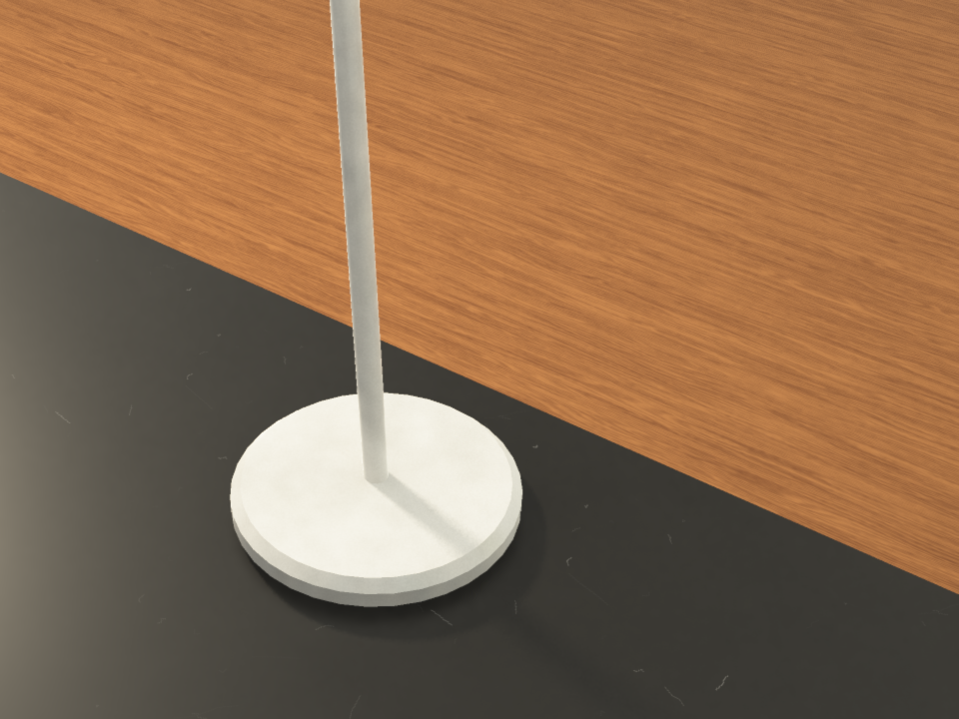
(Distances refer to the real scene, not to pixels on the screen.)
- Pixel (428, 166) from pixel (370, 402), distance?
- Looks like 198.4 centimeters.
- I need the actual distance from pixel (820, 107) to pixel (388, 472), not the on-screen one.
- Approximately 236.0 centimeters.
- which one is more distant pixel (820, 107) or pixel (370, 554)
- Pixel (820, 107), I'd say.
- What depth does the camera see pixel (321, 407) at?
- It's 71.0 centimeters away.
- From where the camera stands, is pixel (330, 433) or pixel (428, 166) closer?
- Pixel (330, 433), by the look of it.
